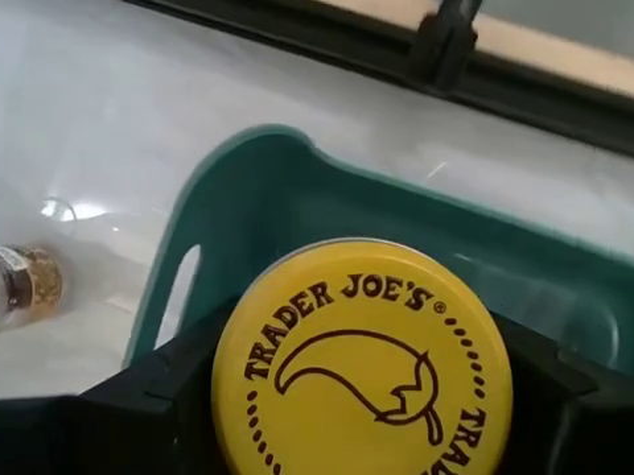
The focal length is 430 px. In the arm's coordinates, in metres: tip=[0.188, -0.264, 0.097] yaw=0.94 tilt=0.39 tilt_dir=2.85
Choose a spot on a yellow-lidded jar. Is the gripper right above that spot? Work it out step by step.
Yellow-lidded jar: at (359, 363)
Spot straight below the gripper: (346, 310)
Offset right in the picture ≈ 0.003 m
Offset up in the picture ≈ -0.001 m
Picture right, in the arm's axes = (cos(yaw), sin(yaw)) = (cos(0.94), sin(0.94)) = (0.590, 0.808)
Picture up, in the arm's axes = (-sin(yaw), cos(yaw)) = (-0.808, 0.590)
Move = offset right × picture right + offset up × picture up = 0.003 × (0.590, 0.808) + (-0.001) × (-0.808, 0.590) = (0.003, 0.002) m
Goal = tip + move = (0.188, -0.264) + (0.003, 0.002) = (0.191, -0.262) m
Length of the move = √(0.003² + 0.002²) = 0.004 m
Lined up (within 0.02 m)? 0.004 < 0.02, so yes
